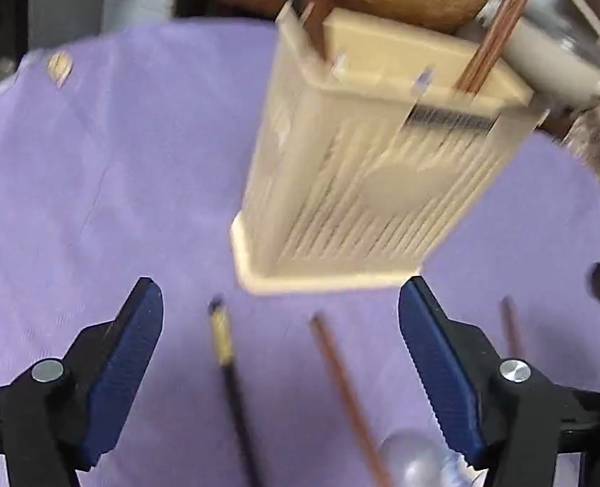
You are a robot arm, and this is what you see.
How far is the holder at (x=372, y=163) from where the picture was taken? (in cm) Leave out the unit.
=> 20.1
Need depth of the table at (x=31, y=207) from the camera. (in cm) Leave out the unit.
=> 25.1
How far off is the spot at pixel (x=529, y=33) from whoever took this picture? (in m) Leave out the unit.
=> 0.616
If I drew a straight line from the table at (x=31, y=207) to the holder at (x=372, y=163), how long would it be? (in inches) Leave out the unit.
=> 8.6
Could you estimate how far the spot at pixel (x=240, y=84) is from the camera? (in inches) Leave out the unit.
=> 16.0
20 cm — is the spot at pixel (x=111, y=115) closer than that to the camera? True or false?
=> False
